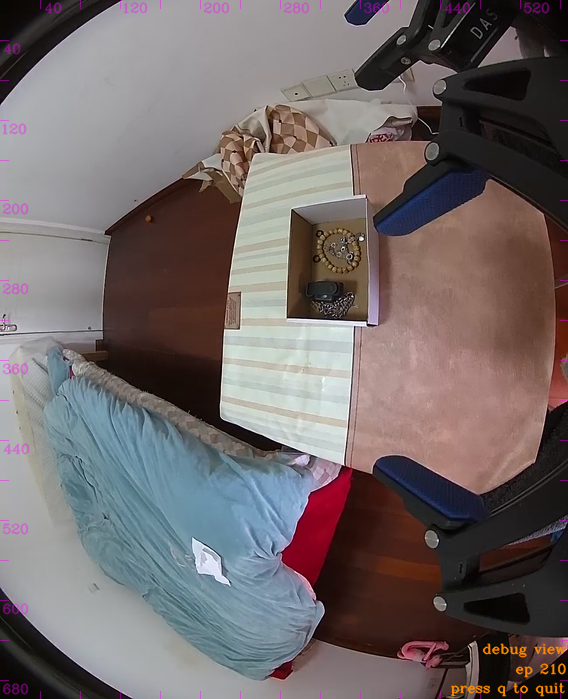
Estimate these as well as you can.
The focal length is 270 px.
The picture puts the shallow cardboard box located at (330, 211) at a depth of 0.375m.
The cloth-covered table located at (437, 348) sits 0.347m from the camera.
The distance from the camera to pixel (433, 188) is 0.067m.
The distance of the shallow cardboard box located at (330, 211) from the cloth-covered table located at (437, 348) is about 0.260m.
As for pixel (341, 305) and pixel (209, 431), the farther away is pixel (209, 431).
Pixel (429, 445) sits 0.354m from the camera.
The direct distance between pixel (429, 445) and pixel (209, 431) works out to 0.507m.
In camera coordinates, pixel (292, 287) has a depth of 0.391m.
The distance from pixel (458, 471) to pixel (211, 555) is 0.458m.
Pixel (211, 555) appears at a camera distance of 0.372m.
